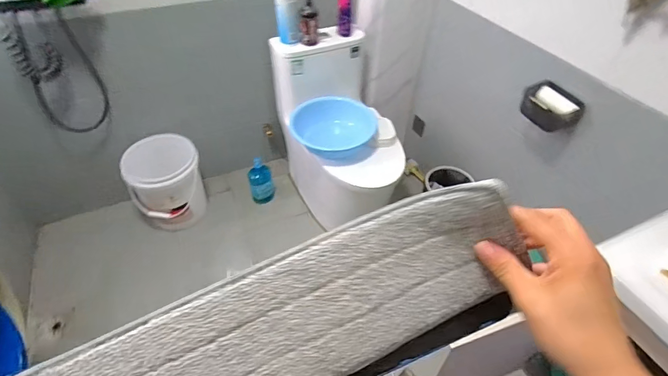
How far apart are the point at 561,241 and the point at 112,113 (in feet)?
4.840

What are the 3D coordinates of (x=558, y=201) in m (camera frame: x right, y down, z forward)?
(0.769, 0.047, 1.294)

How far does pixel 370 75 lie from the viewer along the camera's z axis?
1.632 m

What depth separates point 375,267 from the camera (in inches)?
12.14

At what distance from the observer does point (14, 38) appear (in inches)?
42.84

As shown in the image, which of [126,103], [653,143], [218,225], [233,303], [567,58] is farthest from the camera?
[218,225]

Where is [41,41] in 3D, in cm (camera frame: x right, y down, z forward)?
(-86.3, -43.3, 111.3)

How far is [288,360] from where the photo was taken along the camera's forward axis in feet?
0.954

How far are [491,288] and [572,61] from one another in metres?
1.056

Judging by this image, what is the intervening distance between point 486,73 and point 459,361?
99.1 cm

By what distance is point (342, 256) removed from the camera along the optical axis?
0.307 metres

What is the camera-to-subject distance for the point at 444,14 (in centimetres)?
139.8

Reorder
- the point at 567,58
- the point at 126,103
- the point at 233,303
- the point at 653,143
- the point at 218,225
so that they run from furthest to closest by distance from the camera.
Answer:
1. the point at 218,225
2. the point at 126,103
3. the point at 567,58
4. the point at 653,143
5. the point at 233,303

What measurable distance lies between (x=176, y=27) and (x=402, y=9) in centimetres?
84.2

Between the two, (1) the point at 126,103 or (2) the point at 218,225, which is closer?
(1) the point at 126,103

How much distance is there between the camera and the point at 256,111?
5.502 ft

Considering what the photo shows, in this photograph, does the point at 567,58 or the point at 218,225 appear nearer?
the point at 567,58

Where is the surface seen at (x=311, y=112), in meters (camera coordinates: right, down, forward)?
(-0.083, -0.277, 1.383)

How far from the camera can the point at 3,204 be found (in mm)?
1339

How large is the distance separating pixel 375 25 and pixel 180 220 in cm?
109.7

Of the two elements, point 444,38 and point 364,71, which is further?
point 364,71

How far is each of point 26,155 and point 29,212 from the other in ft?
0.743

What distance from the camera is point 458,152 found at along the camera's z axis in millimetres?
1657
